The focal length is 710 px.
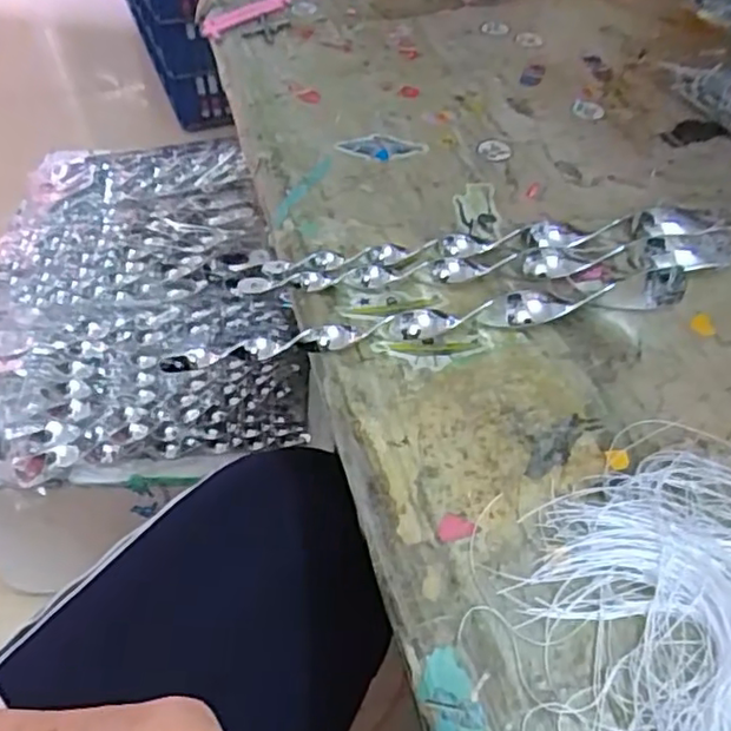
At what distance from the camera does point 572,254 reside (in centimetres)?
43.2

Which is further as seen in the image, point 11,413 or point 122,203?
point 122,203

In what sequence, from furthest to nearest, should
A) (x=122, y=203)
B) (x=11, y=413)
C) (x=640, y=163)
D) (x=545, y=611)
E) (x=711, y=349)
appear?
(x=122, y=203) > (x=11, y=413) > (x=640, y=163) > (x=711, y=349) > (x=545, y=611)

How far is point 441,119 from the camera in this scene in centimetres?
55.7

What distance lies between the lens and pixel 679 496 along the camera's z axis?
1.086 feet

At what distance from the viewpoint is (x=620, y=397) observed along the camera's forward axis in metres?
0.376

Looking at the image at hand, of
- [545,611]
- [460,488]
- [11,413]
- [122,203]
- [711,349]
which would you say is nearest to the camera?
[545,611]

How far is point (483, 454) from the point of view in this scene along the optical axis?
1.162 ft

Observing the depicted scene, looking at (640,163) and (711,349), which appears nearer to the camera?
(711,349)

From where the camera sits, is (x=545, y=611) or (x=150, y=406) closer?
(x=545, y=611)

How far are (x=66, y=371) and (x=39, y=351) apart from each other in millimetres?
40

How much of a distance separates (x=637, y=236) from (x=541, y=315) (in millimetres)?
90

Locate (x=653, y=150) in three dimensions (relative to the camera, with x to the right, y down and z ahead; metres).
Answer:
(0.213, -0.159, 0.523)

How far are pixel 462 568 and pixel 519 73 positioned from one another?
458mm

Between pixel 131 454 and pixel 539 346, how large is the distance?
51.6 centimetres

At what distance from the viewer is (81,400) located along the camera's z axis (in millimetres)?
765

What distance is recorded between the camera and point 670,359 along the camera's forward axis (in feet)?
1.295

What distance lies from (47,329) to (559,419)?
62.0cm

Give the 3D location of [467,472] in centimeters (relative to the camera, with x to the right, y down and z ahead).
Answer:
(5.0, 5.2, 34.7)

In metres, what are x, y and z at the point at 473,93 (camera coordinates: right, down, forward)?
(0.089, -0.223, 0.585)

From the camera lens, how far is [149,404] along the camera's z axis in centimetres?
77.4

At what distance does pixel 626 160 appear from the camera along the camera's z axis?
51.5 cm

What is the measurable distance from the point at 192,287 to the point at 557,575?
63.7 cm
